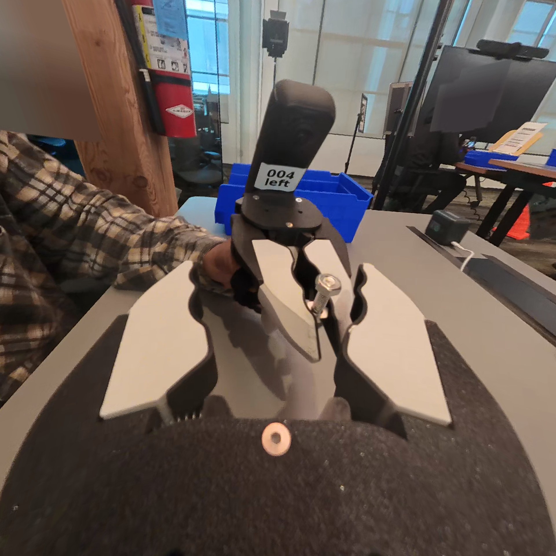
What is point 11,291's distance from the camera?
24.5cm

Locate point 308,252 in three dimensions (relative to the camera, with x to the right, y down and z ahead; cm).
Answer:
(2.3, -1.9, 17.6)

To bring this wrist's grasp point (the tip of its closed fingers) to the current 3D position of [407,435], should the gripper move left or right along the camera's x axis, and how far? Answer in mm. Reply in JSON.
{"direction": "right", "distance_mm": 30}

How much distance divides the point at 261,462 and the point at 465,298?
0.437 m

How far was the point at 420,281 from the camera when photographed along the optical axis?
39.5cm

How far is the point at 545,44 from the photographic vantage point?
384.0 centimetres

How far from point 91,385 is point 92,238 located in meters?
0.340

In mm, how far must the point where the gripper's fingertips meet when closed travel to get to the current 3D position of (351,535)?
118

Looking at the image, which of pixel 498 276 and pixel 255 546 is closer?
pixel 255 546

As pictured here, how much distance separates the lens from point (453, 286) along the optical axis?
1.285ft

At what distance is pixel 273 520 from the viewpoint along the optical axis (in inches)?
1.54

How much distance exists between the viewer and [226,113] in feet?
13.025

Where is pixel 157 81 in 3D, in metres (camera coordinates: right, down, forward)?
(-0.284, -0.465, 0.551)

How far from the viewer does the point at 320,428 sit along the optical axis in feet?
0.168

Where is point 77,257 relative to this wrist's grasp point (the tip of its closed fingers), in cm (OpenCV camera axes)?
(-27.8, -1.9, 18.0)

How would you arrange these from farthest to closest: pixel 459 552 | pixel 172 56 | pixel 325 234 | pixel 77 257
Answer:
pixel 172 56
pixel 77 257
pixel 325 234
pixel 459 552

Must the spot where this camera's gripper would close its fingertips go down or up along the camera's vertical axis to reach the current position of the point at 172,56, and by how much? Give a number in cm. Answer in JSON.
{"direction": "up", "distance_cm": 49.9}

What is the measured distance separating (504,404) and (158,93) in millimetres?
837

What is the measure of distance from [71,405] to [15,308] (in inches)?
11.69

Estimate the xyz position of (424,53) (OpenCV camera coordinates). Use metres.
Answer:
(0.579, -0.891, 0.924)

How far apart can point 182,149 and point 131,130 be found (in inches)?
74.12

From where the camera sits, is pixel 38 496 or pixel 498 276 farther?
pixel 498 276

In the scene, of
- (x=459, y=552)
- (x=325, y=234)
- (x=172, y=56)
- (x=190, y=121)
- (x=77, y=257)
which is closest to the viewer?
(x=459, y=552)

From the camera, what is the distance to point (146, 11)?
48.5cm

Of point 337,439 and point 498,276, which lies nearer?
point 337,439

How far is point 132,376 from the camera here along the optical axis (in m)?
0.065

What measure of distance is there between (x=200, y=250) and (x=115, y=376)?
20.9 centimetres
